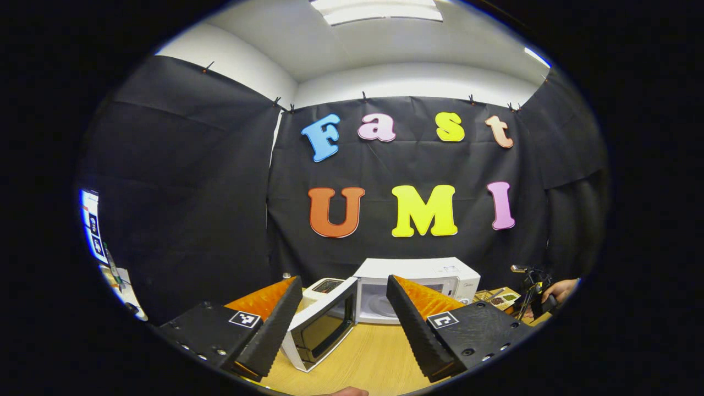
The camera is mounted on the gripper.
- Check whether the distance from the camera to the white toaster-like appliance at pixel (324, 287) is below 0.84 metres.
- Yep.
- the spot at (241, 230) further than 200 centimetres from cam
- Nope.
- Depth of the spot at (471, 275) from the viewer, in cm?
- About 38.3 centimetres.
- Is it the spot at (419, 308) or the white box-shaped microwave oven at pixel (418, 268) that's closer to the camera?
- the spot at (419, 308)
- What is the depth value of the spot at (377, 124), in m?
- 0.989 metres, roughly.
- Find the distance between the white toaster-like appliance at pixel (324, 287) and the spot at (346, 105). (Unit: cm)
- About 121.8 centimetres.
